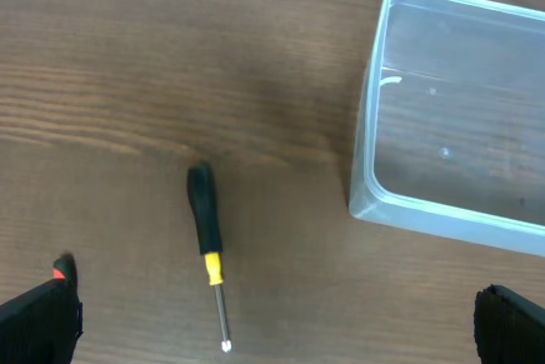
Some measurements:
how far is the screwdriver off the gripper centerline, left or right (centimeters)?
=> 6.7 left
Sideways distance, fingertips to the container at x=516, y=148 (centimeters)?
=> 22.9 right
How much distance separates the camera from the screwdriver (centimeters)? Leave out the unit.
=> 34.5
Along the approach direction, how far is the container past the fingertips (centimeters)? Leave out the unit.
=> 28.4
